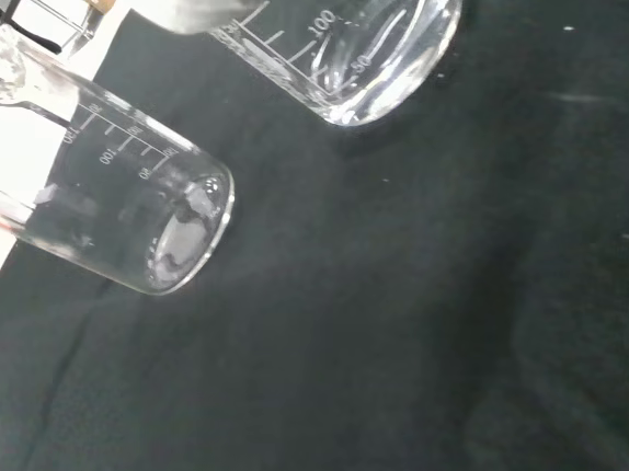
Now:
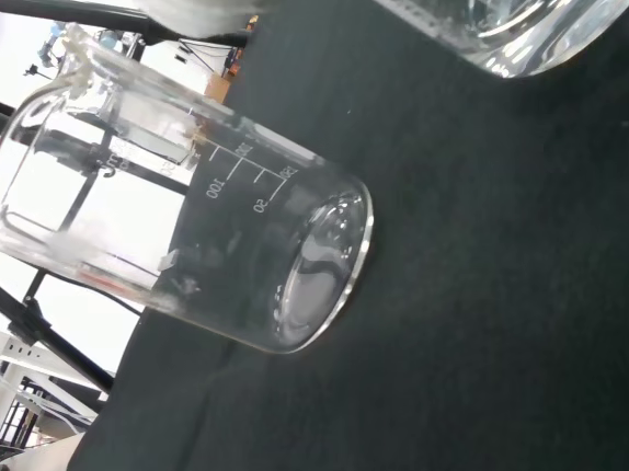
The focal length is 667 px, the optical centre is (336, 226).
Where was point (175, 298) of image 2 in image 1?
[73, 249]
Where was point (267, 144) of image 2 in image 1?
[155, 130]
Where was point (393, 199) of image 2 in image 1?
[252, 184]
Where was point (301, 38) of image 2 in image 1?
hidden
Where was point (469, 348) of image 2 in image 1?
[285, 305]
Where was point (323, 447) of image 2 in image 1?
[179, 365]
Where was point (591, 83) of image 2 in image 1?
[385, 136]
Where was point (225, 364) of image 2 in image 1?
[100, 294]
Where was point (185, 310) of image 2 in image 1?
[79, 257]
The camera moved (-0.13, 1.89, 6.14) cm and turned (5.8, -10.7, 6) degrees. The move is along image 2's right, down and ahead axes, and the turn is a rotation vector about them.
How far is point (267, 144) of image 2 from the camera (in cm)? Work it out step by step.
Same point in image 1: (155, 130)
Lens distortion: small
Without the rotation = (155, 130) rotated by (-5.8, 10.7, -6) degrees = (279, 212)
Parallax in y = 212 − 144 = 68 px
Pixels from centre = 212 − 226 = -14 px
Depth = (focal length × move down − pixels from centre × move ahead) ÷ parallax = (667 × 1.89 − (-14) × 6.14) ÷ 68 = (1260.63 − (-85.96)) ÷ 68 = 1346.59 ÷ 68 = 19.8 cm
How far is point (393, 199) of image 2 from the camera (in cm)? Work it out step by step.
Same point in image 1: (252, 184)
Lens distortion: small
Without the rotation = (252, 184) rotated by (-5.8, 10.7, -6) degrees = (377, 254)
Parallax in y = 254 − 199 = 55 px
Pixels from centre = 254 − 226 = 28 px
Depth = (focal length × move down − pixels from centre × move ahead) ÷ parallax = (667 × 1.89 − 28 × 6.14) ÷ 55 = (1260.63 − 171.92) ÷ 55 = 1088.71 ÷ 55 = 19.8 cm
